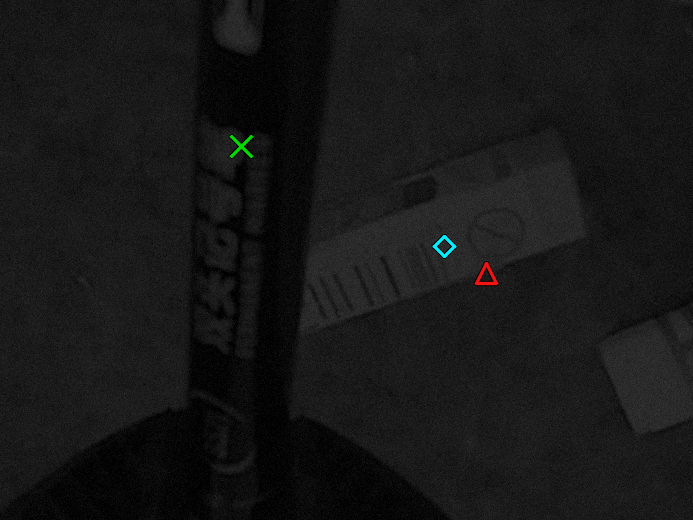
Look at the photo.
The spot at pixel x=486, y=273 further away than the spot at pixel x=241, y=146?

yes

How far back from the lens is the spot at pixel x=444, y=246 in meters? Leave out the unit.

0.185

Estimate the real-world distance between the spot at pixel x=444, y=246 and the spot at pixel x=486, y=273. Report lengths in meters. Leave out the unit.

0.023

